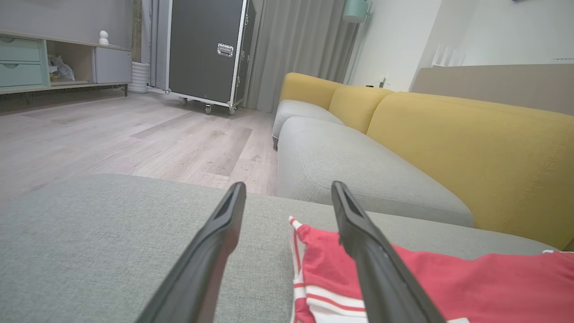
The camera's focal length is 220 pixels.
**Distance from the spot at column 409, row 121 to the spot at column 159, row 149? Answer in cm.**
143.5 centimeters

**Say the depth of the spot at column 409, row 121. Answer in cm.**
114.4 centimeters

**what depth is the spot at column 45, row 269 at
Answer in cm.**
17.6 centimeters

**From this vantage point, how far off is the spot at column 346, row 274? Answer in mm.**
206 millimeters

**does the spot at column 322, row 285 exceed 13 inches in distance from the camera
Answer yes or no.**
no

